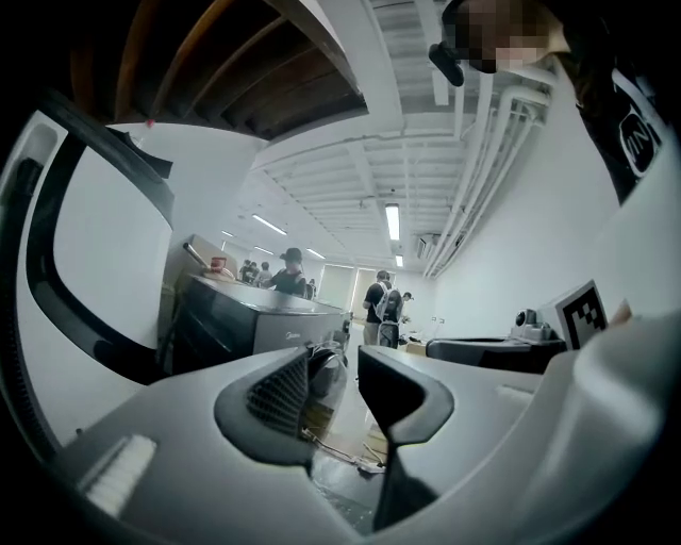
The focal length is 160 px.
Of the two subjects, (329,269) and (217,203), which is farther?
(329,269)

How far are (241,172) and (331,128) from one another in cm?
107.7

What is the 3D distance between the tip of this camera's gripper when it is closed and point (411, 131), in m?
1.747

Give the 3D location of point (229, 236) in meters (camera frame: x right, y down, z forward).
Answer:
(-3.249, -1.018, 4.216)

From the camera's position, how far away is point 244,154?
1.411 metres

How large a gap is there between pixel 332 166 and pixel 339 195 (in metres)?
0.687

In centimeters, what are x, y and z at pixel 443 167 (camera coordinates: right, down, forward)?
(132.0, -129.9, 159.8)

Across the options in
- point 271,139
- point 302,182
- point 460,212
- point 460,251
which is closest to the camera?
point 271,139

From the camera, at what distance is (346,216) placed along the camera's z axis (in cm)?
342.9

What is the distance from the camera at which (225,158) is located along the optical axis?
1224 millimetres

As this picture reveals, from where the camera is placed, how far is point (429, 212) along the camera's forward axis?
258.1cm

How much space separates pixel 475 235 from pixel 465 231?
0.329 meters

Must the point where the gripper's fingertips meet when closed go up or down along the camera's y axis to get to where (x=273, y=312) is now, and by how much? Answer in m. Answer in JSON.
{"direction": "down", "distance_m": 0.032}

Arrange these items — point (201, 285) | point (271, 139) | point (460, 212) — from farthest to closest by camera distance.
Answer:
1. point (460, 212)
2. point (271, 139)
3. point (201, 285)

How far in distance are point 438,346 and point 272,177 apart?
3.141 metres

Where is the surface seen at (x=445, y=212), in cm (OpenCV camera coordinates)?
(189.6, -103.6, 244.0)

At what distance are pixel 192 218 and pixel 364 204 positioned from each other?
7.670 feet

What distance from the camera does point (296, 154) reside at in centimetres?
161.5

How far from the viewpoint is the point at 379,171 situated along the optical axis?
6.520 feet

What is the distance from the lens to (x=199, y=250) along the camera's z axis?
1.178m

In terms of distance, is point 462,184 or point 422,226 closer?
point 462,184

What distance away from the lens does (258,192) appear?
2.872m

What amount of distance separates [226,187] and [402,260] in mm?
4546

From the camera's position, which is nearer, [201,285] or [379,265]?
[201,285]

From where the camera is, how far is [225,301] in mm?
335

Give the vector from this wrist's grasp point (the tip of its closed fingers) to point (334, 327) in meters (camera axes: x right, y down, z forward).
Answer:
(-0.020, 0.148, 0.443)

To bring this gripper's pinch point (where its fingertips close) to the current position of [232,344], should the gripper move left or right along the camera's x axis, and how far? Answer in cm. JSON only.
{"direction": "left", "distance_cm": 23.8}
